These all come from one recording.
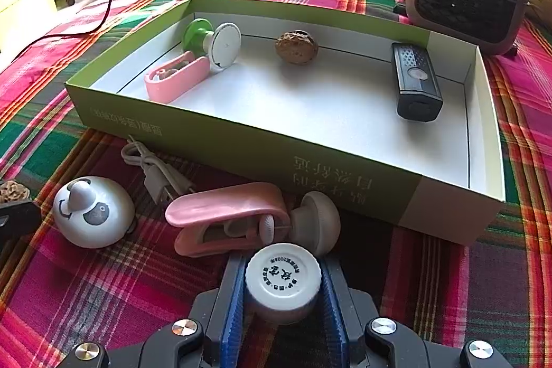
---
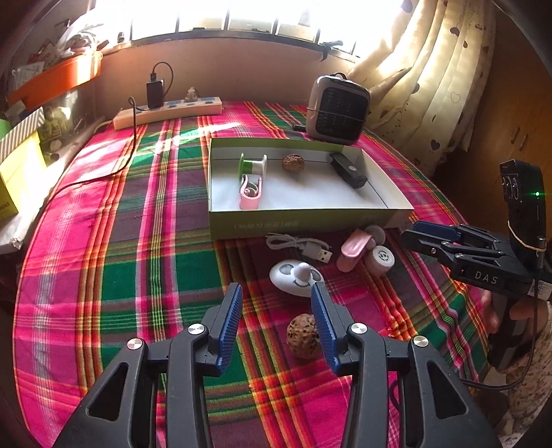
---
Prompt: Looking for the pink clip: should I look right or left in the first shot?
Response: left

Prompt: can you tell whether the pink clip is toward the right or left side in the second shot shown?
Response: right

